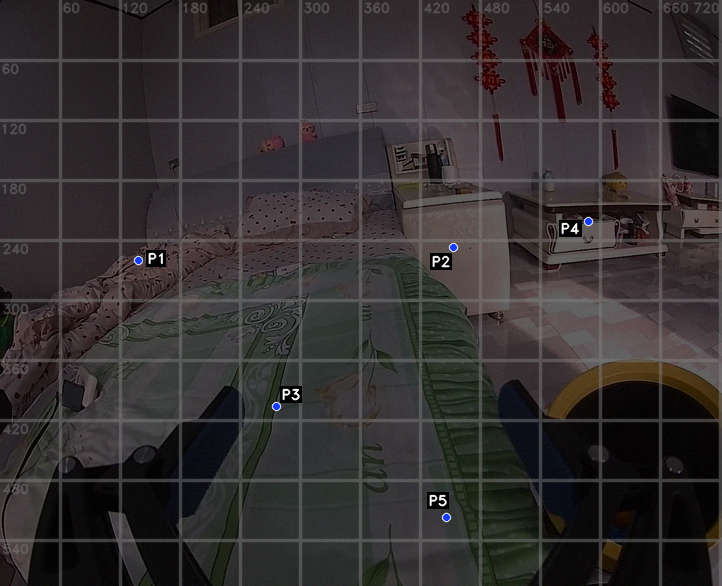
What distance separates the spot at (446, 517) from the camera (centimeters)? About 21.4 centimeters from the camera.
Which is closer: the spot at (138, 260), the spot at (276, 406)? The nearer one is the spot at (276, 406).
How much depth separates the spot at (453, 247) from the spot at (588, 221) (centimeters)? Approximately 38.0 centimeters.
